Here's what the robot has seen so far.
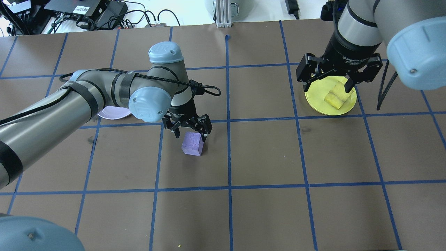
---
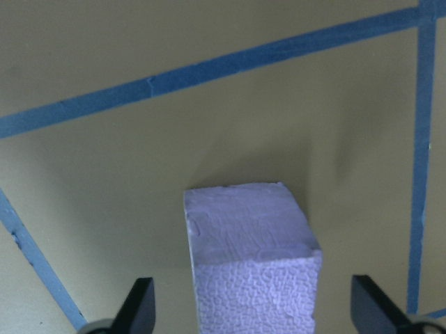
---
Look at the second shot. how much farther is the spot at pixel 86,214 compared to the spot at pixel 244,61 2.5 centimeters
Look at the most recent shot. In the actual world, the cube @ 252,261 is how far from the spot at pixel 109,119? 9.9 centimeters
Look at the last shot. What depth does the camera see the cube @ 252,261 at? 13.0 centimeters
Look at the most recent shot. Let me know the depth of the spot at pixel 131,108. 16.2 centimeters
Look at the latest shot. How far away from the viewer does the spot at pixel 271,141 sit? 17.9 centimeters
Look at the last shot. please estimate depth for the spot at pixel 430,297 25.5 centimeters
